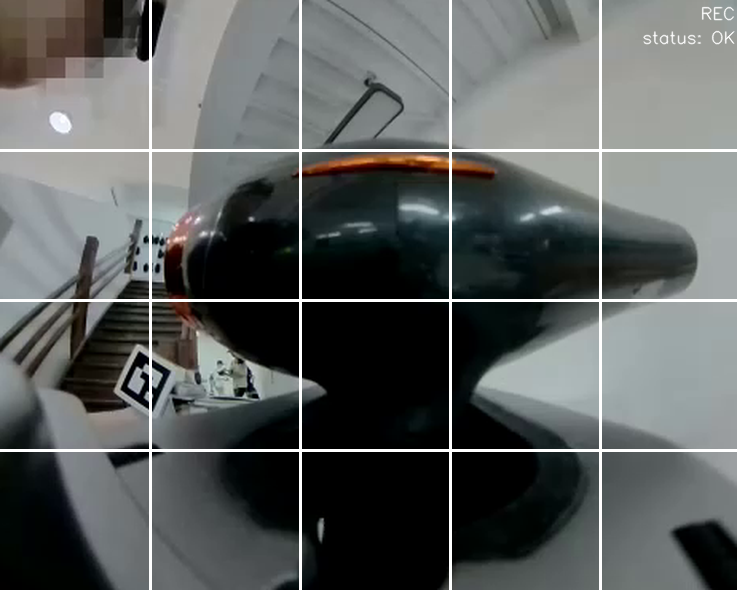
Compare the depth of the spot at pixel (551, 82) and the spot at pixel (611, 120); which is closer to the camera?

the spot at pixel (611, 120)

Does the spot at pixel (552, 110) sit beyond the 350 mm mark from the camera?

yes

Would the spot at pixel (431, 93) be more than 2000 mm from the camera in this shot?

no

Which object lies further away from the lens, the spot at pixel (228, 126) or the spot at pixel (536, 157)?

the spot at pixel (228, 126)

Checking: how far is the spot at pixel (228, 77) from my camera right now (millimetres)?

885 mm

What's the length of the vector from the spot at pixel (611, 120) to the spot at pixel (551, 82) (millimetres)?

418 mm

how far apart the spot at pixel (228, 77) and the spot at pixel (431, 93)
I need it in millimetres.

1196 mm

